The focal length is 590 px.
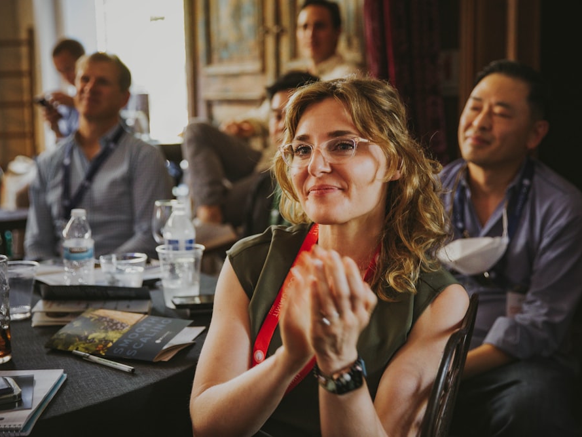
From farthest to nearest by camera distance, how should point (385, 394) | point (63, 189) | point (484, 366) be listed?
1. point (63, 189)
2. point (484, 366)
3. point (385, 394)

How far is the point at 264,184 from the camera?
8.57 feet

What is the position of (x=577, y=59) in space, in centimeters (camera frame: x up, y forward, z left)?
(82, 302, -149)

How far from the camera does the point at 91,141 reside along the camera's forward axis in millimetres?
2613

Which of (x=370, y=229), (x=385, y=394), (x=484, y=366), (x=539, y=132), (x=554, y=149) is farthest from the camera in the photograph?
(x=554, y=149)

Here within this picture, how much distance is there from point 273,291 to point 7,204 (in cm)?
430

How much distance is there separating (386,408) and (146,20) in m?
5.99

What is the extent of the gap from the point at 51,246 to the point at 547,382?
6.81 ft

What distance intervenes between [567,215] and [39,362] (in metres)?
1.49

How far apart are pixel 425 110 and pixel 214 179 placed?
121cm

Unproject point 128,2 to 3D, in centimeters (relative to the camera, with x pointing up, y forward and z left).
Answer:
(237, 648, 178)

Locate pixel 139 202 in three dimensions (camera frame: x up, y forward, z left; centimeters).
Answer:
(7, 249, 64)

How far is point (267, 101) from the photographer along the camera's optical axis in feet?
12.2

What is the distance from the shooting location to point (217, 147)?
3417 millimetres

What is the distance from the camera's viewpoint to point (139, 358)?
1191 mm

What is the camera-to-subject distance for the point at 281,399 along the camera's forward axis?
114cm

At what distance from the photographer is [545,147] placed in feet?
10.1

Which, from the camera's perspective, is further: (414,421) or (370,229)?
(370,229)

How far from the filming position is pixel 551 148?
3.08 meters

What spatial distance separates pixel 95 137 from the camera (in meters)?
2.61

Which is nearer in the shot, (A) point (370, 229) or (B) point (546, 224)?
(A) point (370, 229)

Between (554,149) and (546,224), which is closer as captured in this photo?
(546,224)

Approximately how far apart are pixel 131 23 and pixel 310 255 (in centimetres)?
626
